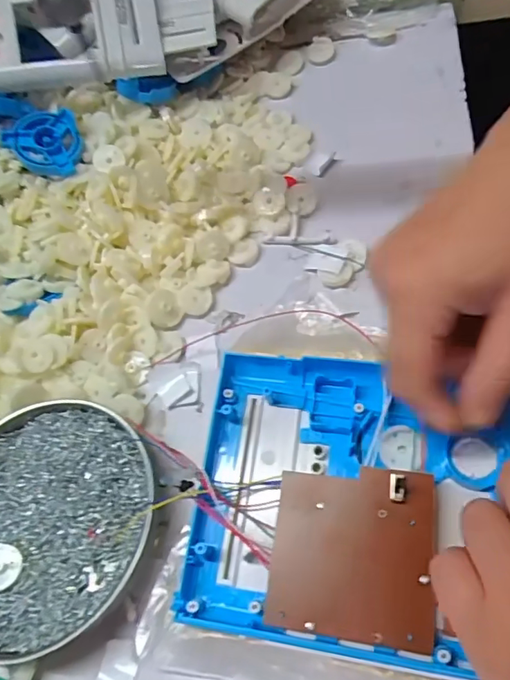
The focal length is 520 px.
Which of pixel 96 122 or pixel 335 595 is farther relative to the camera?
pixel 96 122

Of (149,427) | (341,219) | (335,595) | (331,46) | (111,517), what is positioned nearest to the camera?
(335,595)

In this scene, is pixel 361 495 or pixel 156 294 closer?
pixel 361 495

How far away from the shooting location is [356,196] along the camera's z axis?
0.378 m

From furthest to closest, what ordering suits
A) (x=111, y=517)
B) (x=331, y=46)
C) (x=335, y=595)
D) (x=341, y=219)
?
(x=331, y=46), (x=341, y=219), (x=111, y=517), (x=335, y=595)

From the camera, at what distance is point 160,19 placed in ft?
1.297

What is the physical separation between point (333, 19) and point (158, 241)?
10.53 inches

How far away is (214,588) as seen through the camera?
25.0 cm

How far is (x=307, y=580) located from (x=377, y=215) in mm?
243

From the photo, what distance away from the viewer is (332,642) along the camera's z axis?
9.00 inches

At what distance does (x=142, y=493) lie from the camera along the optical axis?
30.6 cm

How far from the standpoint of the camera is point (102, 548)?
29.7cm

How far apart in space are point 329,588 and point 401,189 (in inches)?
10.64

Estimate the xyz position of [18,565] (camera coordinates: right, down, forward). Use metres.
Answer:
(-0.133, 0.127, 0.299)

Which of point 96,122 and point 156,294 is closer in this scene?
point 156,294

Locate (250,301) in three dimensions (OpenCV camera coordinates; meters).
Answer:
(-0.003, -0.027, 0.356)

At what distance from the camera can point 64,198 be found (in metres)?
0.378

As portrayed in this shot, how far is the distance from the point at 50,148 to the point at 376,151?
24.5cm

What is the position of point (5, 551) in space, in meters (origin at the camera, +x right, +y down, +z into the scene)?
(-0.142, 0.121, 0.302)

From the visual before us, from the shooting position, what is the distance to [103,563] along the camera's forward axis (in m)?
0.293

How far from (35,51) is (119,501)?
1.053 feet

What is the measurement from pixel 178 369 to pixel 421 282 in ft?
0.615

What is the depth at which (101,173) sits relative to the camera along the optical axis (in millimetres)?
383
